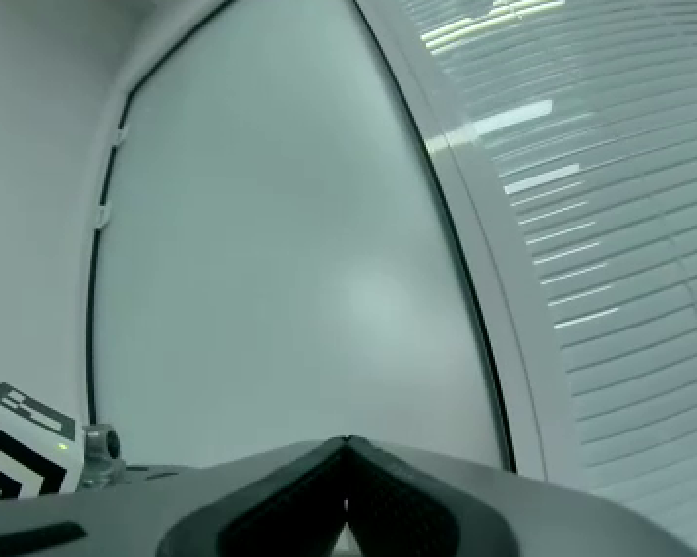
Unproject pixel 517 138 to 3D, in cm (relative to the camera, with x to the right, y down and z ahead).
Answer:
(17.8, -15.0, 27.5)

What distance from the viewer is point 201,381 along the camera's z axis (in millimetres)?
428

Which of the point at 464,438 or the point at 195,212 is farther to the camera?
the point at 195,212

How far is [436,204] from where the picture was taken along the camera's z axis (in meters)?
0.316

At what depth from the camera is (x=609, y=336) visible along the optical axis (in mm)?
208

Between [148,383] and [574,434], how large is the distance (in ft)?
2.175

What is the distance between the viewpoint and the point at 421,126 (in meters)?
0.307

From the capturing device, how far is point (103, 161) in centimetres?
82.2

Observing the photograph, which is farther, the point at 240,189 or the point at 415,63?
the point at 240,189

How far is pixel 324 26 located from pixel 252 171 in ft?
1.071

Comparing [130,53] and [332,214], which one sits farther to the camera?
[130,53]

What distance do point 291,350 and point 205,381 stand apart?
0.180 metres

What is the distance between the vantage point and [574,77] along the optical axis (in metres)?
0.257

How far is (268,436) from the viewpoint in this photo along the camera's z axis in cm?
35.4

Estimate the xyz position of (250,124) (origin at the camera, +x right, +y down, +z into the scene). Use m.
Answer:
(-0.179, -0.283, 0.497)

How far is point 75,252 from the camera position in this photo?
0.741 metres

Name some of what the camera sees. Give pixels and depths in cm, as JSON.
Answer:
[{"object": "door", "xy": [295, 259], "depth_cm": 38.8}]

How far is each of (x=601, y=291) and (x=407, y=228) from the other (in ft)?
0.673
